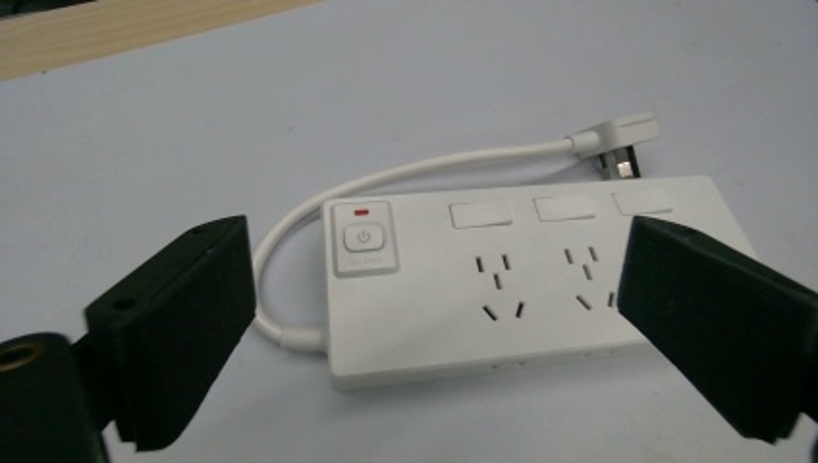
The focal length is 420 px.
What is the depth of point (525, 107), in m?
0.281
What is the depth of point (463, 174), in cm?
24.9
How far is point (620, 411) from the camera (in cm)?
19.0
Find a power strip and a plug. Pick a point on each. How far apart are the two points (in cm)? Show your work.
Power strip: pixel (473, 274), depth: about 19.0 cm
Plug: pixel (606, 139), depth: about 23.4 cm
Gap across the image: about 10.9 cm
Depth gap = 23.4 - 19.0 = 4.4 cm
Straight-line distance = sqrt(gap across the image^2 + depth gap^2) = sqrt(10.9^2 + 4.4^2) = 11.8 cm
